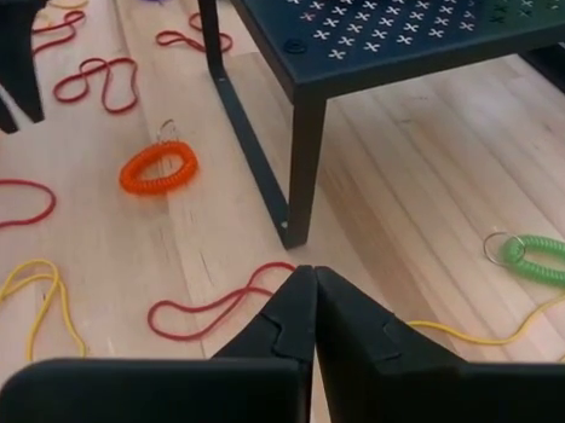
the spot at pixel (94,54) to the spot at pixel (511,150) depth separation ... 6.7 cm.
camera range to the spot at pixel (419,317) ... 24.0 cm.
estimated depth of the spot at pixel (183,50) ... 39.3 cm.
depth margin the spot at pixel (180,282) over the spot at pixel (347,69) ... 9.5 cm.
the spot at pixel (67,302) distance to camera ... 24.2 cm.
